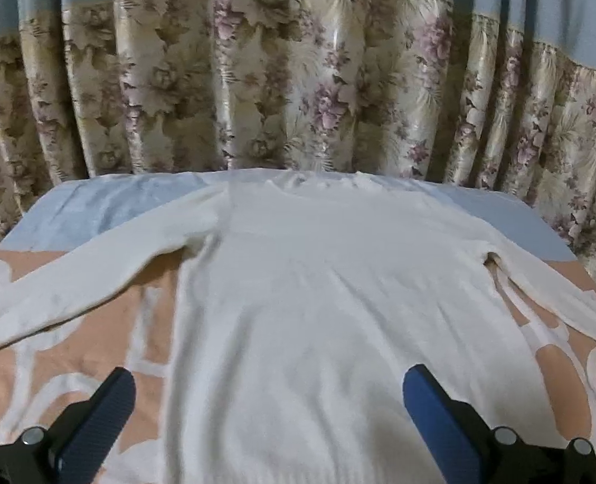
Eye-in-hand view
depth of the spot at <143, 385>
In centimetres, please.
I'd estimate 23.6 cm.

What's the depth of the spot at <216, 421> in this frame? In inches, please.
Looks like 8.4 in.

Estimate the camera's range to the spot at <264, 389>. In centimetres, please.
Roughly 24.3 cm.

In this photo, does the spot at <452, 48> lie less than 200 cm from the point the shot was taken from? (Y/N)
Y.

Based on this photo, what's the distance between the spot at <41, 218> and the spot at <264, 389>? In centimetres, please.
approx 47.9 cm

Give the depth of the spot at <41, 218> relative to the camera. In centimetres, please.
The depth is 42.8 cm.

